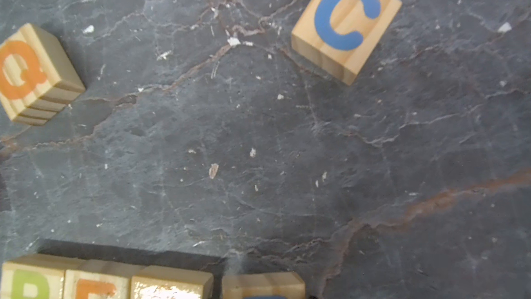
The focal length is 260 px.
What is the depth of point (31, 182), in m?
0.130
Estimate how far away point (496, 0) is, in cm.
10.8
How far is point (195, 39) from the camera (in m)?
0.122
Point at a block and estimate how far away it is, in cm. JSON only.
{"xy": [350, 11], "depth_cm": 10.0}
